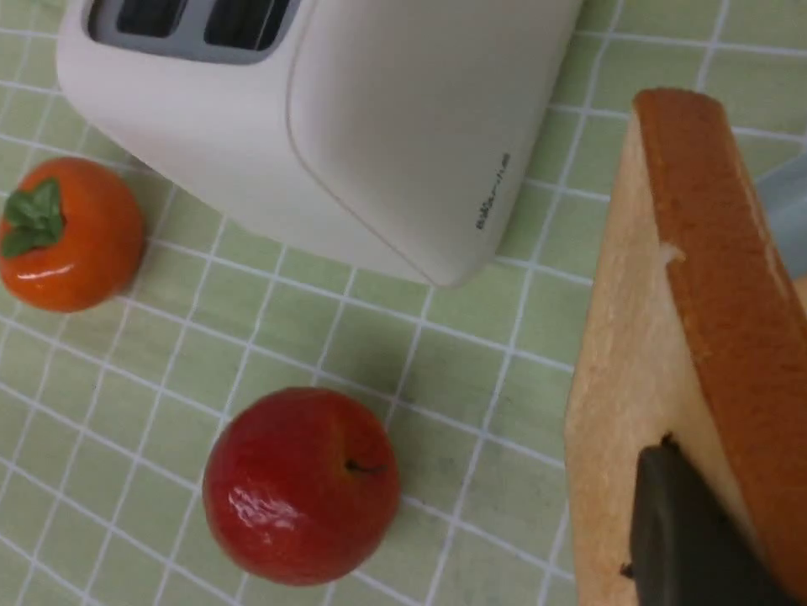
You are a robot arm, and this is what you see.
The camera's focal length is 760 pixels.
In the image, the red apple is, relative to the orange persimmon, on the right.
The vertical direction in the picture that takes the orange persimmon to the red apple is down.
